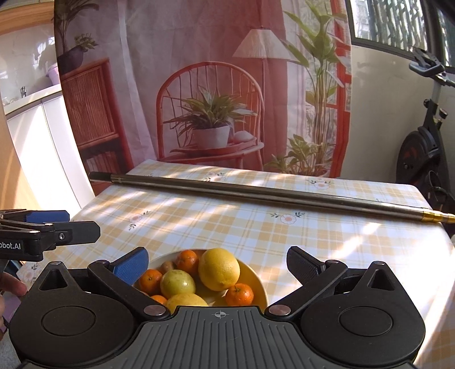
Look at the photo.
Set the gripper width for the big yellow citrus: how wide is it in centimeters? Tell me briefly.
Just about 5.7 cm.
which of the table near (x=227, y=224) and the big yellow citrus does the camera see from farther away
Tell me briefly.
the table
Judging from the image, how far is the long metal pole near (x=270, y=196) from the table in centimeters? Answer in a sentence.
I get 11.3 cm.
